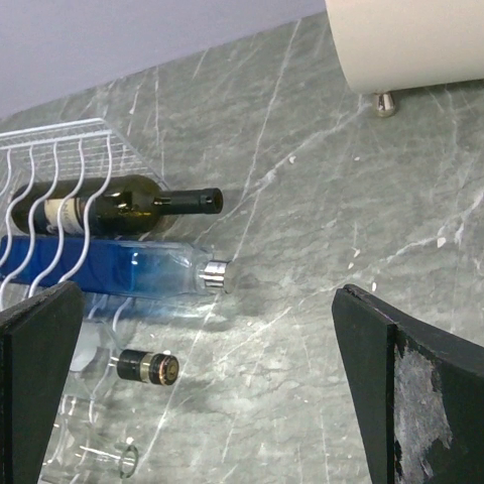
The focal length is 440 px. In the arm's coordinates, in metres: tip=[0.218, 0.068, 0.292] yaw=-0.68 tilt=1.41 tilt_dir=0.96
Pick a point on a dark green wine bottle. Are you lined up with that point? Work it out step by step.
Dark green wine bottle: at (134, 202)
Where the gripper would land, going straight down: (346, 413)
Gap right in the picture: about -0.202 m
Gap up in the picture: about 0.234 m
Picture right, in the arm's axes = (cos(yaw), sin(yaw)) = (cos(-0.68), sin(-0.68)) = (0.778, -0.629)
Picture up, in the arm's axes = (-sin(yaw), cos(yaw)) = (0.629, 0.778)
Move = gap right * picture right + gap up * picture up = -0.202 * (0.778, -0.629) + 0.234 * (0.629, 0.778) = (-0.010, 0.309) m
Goal = tip + move = (0.218, 0.068) + (-0.010, 0.309) = (0.208, 0.377) m
Length of the move = sqrt((-0.010)^2 + 0.309^2) = 0.309 m
Lined up (within 0.02 m)? 0.309 >= 0.02, so no
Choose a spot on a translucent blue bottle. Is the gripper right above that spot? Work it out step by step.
Translucent blue bottle: at (131, 267)
Where the gripper would land, going straight down: (346, 413)
Gap right in the picture: about -0.190 m
Gap up in the picture: about 0.142 m
Picture right, in the arm's axes = (cos(yaw), sin(yaw)) = (cos(-0.68), sin(-0.68)) = (0.778, -0.629)
Picture up, in the arm's axes = (-sin(yaw), cos(yaw)) = (0.629, 0.778)
Move = gap right * picture right + gap up * picture up = -0.190 * (0.778, -0.629) + 0.142 * (0.629, 0.778) = (-0.059, 0.230) m
Goal = tip + move = (0.218, 0.068) + (-0.059, 0.230) = (0.159, 0.298) m
Length of the move = sqrt((-0.059)^2 + 0.230^2) = 0.237 m
Lined up (within 0.02 m)? 0.237 >= 0.02, so no
